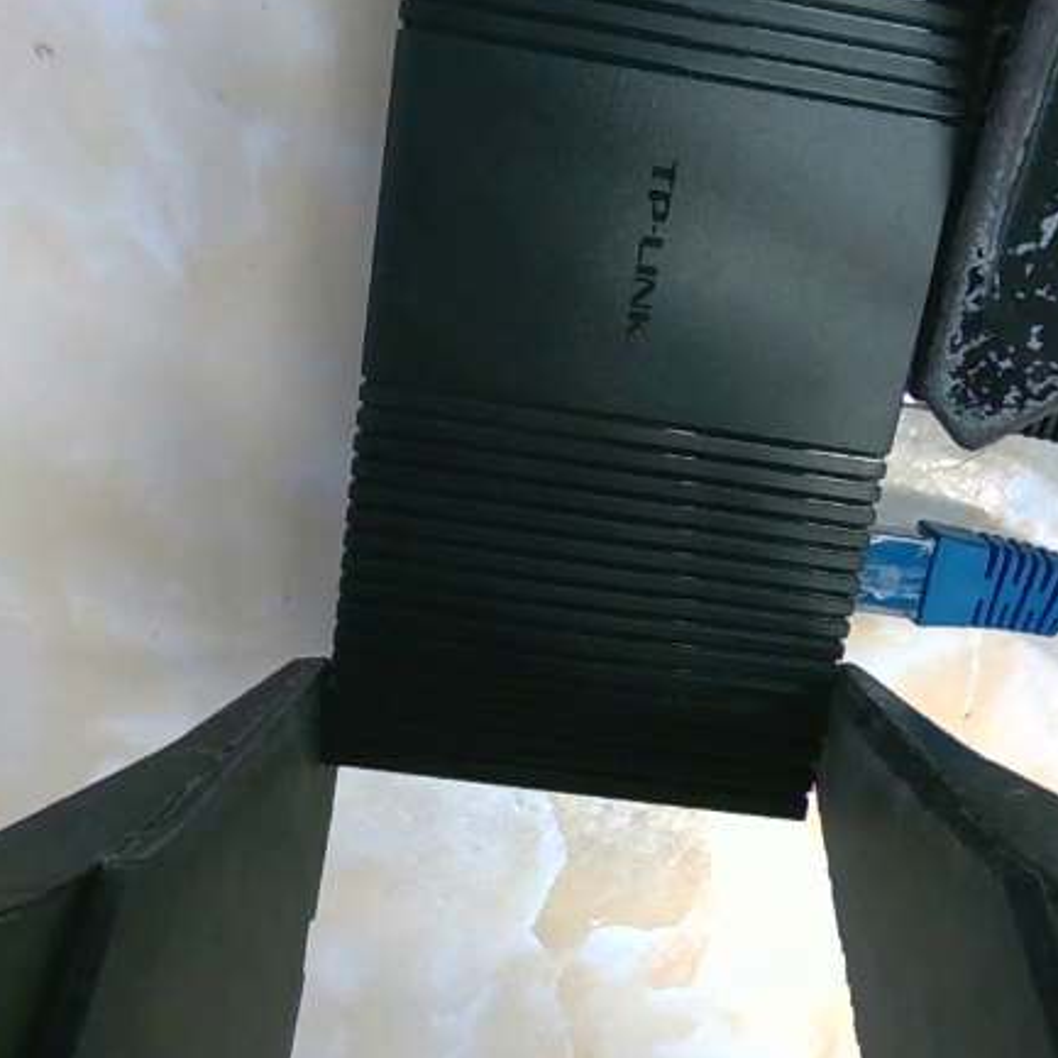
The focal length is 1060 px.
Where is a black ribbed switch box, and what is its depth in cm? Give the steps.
Location: (673, 135)
Opposite edges: (367, 335), (901, 398)
Size in the image = sqrt((901 - 367)^2 + (398 - 335)^2) = 538 px
Actual size: about 6.4 cm
Depth = focal length * actual size / size in the image = 1060 * 6.4 / 538 = 12.6 cm
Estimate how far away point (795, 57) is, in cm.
11.6
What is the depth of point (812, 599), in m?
0.13
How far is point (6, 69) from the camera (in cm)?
13.5
